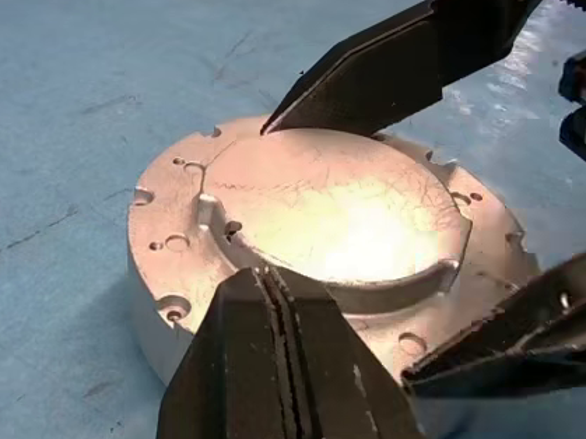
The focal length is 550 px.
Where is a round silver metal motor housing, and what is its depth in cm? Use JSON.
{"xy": [411, 243], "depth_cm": 11.5}
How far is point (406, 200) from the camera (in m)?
0.124
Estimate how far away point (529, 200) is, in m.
0.212
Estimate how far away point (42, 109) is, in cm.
22.5
